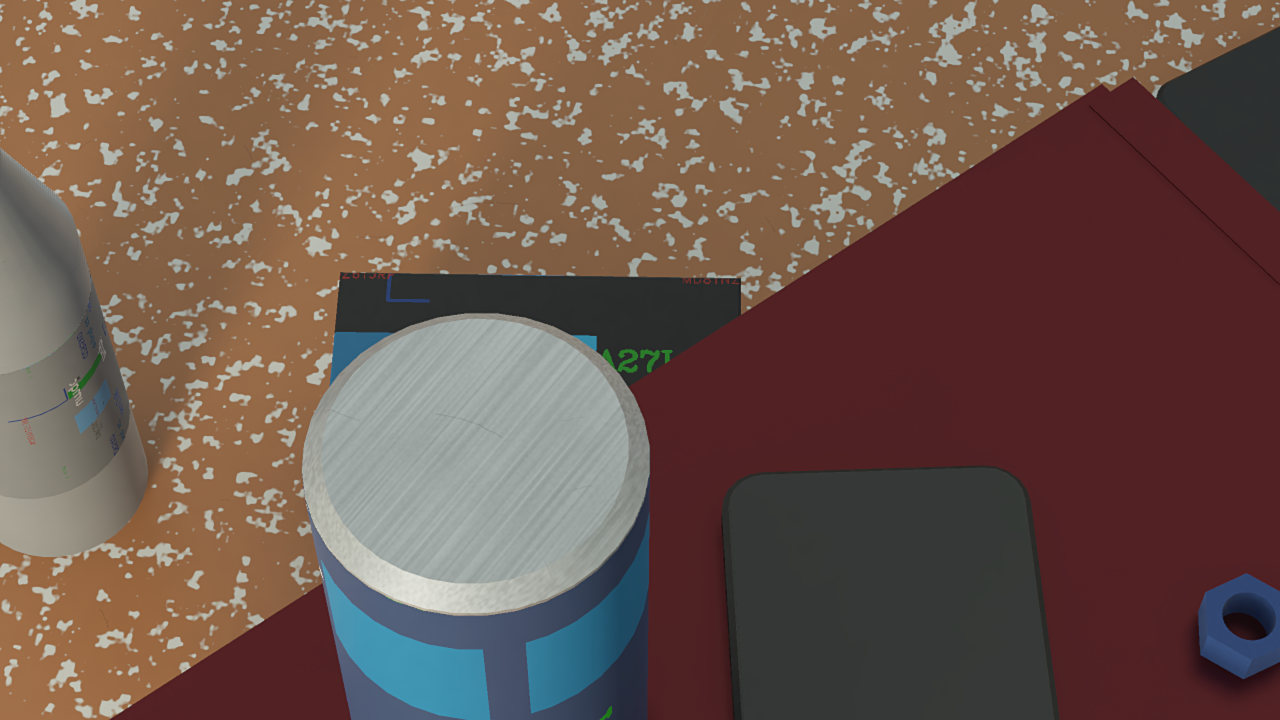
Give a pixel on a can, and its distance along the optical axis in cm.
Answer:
[483, 525], 49.5 cm

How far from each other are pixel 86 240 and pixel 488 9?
0.18m

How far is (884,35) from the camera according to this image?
1.03m

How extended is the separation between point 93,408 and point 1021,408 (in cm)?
33.1

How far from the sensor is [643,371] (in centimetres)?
85.3

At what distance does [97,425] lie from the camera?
857mm

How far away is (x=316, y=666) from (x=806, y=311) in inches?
5.97

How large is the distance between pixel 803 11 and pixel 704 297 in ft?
0.67

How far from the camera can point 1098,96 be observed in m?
0.70

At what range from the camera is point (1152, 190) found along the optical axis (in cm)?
68.7

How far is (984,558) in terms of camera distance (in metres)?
0.62

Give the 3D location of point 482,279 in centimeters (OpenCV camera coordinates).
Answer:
(-5.1, -2.6, 87.2)

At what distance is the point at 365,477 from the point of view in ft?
1.64

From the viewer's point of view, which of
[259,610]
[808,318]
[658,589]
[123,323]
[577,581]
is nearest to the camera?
[577,581]

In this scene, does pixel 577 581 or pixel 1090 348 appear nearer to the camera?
pixel 577 581

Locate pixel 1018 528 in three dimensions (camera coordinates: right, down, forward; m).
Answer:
(0.088, 0.039, 0.625)

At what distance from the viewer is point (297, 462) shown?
0.92 meters

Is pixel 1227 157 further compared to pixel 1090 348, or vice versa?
pixel 1227 157
